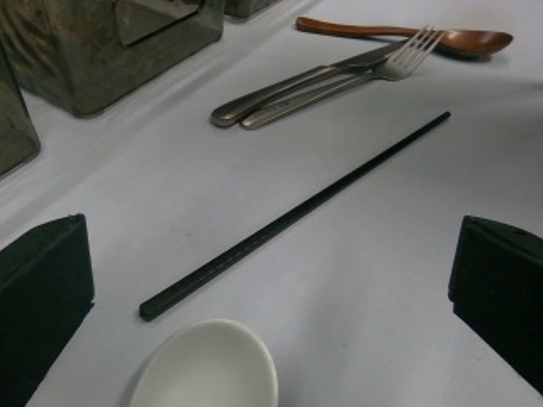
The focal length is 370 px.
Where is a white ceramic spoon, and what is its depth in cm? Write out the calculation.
Location: (211, 368)
Edge pixels: (148, 363), (272, 363)
Size in pixels = 272 - 148 = 124 px
Actual size: about 4.1 cm
Distance from the camera = focal length * actual size / size in pixels = 370 * 4.1 / 124 = 12.2 cm
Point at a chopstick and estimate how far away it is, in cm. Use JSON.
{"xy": [173, 294], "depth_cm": 14.7}
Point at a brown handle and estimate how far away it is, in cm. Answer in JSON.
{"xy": [306, 24], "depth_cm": 32.2}
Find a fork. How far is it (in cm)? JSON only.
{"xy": [394, 70], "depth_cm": 28.6}
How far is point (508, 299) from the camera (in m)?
0.068
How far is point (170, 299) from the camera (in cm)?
14.6
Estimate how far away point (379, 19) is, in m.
0.358
